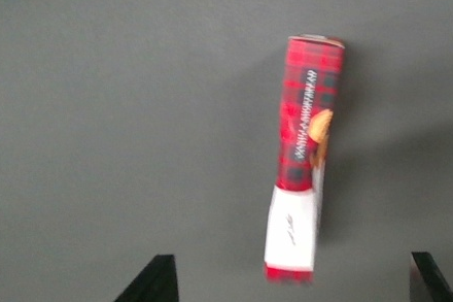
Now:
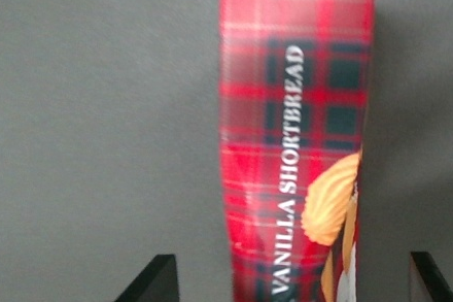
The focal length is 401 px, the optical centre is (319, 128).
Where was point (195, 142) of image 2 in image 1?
[249, 102]
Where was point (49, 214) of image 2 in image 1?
[163, 135]
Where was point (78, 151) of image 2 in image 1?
[183, 101]
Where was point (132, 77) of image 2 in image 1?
[218, 64]
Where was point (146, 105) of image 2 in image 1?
[224, 80]
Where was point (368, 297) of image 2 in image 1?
[333, 190]
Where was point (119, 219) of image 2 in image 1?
[202, 140]
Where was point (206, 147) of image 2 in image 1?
[254, 105]
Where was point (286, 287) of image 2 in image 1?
[306, 156]
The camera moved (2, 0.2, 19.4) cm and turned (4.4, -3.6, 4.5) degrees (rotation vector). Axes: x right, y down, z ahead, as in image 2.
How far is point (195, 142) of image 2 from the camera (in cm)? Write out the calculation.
Match in image 1: (249, 102)
Lens distortion: small
Without the rotation = (249, 102) rotated by (-4.4, 3.6, -4.5) degrees = (274, 137)
Disparity in x = 274 - 195 = 79 px
Pixels from centre = 274 - 319 = -45 px
Depth = (focal length × move right - pixels from centre × move ahead) / disparity = (401 × 2 - (-45) × 19.4) / 79 = (802 - (-873)) / 79 = 1675 / 79 = 21.2 cm
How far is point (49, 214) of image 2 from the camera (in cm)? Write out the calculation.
Match in image 1: (163, 135)
Lens distortion: small
Without the rotation = (163, 135) rotated by (-4.4, 3.6, -4.5) degrees = (193, 176)
Disparity in x = 193 - 49 = 144 px
Pixels from centre = 193 - 319 = -126 px
Depth = (focal length × move right - pixels from centre × move ahead) / disparity = (401 × 2 - (-126) × 19.4) / 144 = (802 - (-2444.4)) / 144 = 3246.4 / 144 = 22.5 cm
